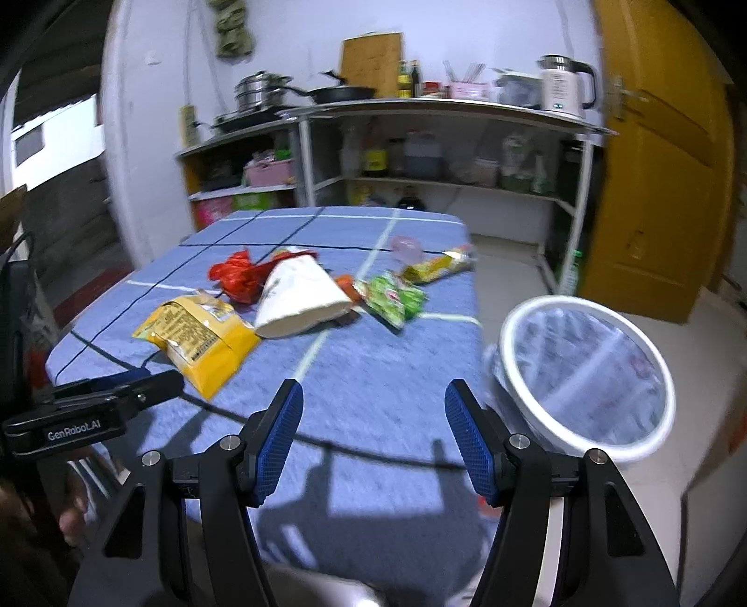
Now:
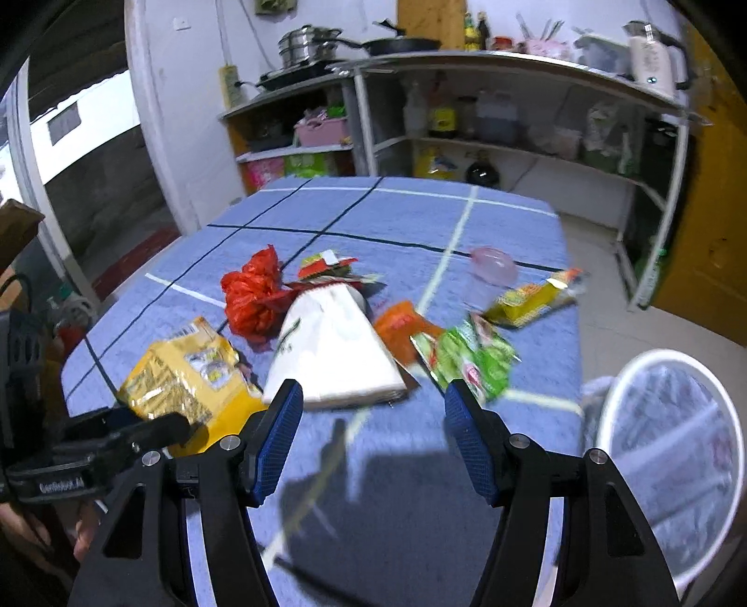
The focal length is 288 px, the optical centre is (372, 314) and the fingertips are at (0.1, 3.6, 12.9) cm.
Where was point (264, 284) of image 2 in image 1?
[248, 264]
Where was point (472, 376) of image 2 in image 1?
[393, 296]
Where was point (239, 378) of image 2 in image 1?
[237, 317]
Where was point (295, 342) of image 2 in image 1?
[277, 289]
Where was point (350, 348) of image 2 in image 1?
[316, 285]
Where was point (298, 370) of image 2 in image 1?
[280, 304]
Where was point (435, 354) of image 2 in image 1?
[369, 290]
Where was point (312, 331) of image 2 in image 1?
[288, 281]
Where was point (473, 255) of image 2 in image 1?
[394, 247]
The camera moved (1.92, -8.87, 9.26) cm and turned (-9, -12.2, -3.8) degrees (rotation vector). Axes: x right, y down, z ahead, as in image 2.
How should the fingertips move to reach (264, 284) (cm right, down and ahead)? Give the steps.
Same point in image 1: (248, 264)
Lens distortion: small
Without the rotation = (248, 264) rotated by (9, 12.2, 3.8) degrees = (317, 214)
Parallax in y = 214 - 284 = -70 px
Pixels from centre = 214 - 314 = -100 px
Depth = (focal length * move down - pixels from centre * move ahead) / parallax = (288 * (-8.87) - (-100) * 9.26) / (-70) = (-2554.56 - (-926)) / (-70) = -1628.56 / (-70) = 23.3 cm
Right of the camera: about -9.3 cm
Down from the camera: about -2.5 cm
Offset = (right, down, depth) - fingertips = (-9.3, -2.5, 23.3) - (0.1, 3.6, 12.9) = (-9.4, -6.1, 10.4) cm
Between the fingers? no
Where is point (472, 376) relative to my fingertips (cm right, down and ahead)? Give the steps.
Same point in image 1: (393, 296)
Lens distortion: small
Without the rotation = (393, 296) rotated by (9, 12.2, 3.8) degrees = (461, 252)
Parallax in y = 252 - 376 = -124 px
Pixels from centre = 252 - 314 = -62 px
Depth = (focal length * move down - pixels from centre * move ahead) / parallax = (288 * (-8.87) - (-62) * 9.26) / (-124) = (-2554.56 - (-574.12)) / (-124) = -1980.44 / (-124) = 16.0 cm
Right of the camera: about 5.9 cm
Down from the camera: about 3.7 cm
Offset = (right, down, depth) - fingertips = (5.9, 3.7, 16.0) - (0.1, 3.6, 12.9) = (5.8, 0.1, 3.1) cm
Between the fingers? no
